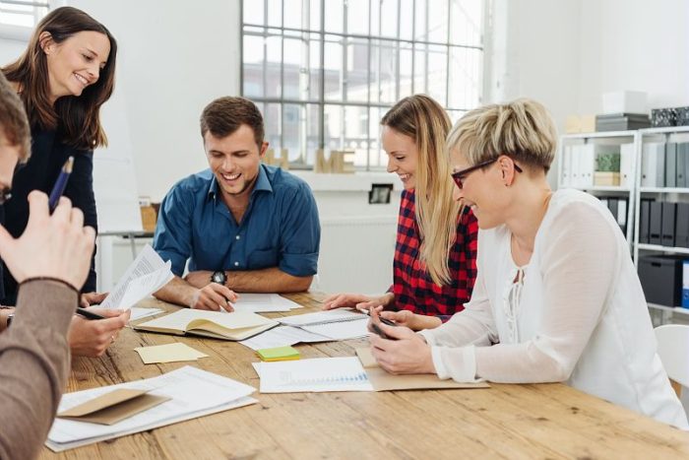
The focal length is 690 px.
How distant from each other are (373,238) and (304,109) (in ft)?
3.67

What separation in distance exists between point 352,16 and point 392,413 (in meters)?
4.64

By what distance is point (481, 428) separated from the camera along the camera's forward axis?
3.67 ft

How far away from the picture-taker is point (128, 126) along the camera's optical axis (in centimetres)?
423

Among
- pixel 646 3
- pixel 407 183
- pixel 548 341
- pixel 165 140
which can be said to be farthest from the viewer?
pixel 646 3

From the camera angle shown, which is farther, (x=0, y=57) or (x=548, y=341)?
(x=0, y=57)

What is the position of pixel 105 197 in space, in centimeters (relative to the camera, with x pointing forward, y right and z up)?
(394, -137, 19)

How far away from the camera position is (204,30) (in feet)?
15.2

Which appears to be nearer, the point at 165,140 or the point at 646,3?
the point at 165,140

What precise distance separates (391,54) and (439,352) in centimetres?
452

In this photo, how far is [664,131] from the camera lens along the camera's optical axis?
4848mm

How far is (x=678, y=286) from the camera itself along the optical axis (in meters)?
4.69

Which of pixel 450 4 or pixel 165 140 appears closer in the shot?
pixel 165 140

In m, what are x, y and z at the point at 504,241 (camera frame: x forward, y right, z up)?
(1.69, 0.39, -0.03)

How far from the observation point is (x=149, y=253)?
193 cm

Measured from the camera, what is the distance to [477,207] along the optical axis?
5.28 ft

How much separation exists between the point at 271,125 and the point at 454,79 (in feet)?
5.64

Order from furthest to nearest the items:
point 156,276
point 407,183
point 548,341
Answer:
point 407,183, point 156,276, point 548,341

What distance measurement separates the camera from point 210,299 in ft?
6.89

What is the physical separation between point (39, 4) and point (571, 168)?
13.1 ft

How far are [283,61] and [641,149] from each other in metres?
2.70

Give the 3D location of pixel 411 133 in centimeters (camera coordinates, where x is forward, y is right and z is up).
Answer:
(224, 22, 31)

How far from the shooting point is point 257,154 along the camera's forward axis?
260 cm
